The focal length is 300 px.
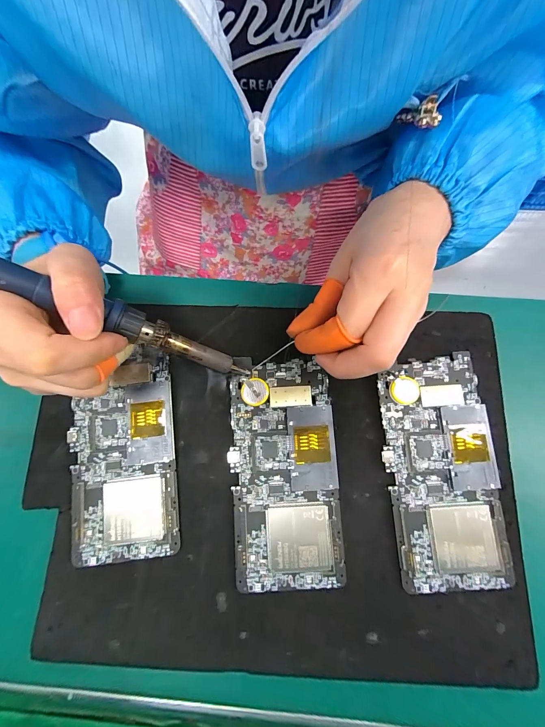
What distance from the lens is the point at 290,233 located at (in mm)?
322

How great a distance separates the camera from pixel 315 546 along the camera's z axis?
20.1 centimetres

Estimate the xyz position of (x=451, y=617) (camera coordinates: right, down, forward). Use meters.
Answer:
(0.114, 0.161, 0.193)

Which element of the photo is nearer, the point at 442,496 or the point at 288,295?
the point at 442,496

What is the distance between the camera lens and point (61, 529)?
0.213m

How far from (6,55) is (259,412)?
0.281m

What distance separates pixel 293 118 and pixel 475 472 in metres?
0.262

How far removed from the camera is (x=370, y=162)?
267mm

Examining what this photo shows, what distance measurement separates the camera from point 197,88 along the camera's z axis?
0.192m

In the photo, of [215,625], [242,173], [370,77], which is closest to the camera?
[370,77]

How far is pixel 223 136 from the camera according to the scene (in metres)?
0.210

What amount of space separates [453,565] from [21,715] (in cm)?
28.4

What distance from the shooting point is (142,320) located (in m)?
0.173

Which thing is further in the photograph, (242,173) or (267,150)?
(242,173)

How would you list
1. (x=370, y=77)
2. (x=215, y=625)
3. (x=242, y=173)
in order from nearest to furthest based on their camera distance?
(x=370, y=77), (x=215, y=625), (x=242, y=173)

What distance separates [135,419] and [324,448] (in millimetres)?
137

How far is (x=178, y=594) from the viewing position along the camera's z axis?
20.2cm

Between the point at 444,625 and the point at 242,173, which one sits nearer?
the point at 444,625

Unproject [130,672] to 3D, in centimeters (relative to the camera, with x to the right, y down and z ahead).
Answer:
(-9.1, 19.7, 19.4)

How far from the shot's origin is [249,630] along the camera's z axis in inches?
7.73

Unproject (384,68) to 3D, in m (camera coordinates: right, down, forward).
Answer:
(0.063, -0.166, 0.171)

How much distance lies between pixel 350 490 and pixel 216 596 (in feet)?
0.370

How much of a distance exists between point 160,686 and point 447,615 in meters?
0.188
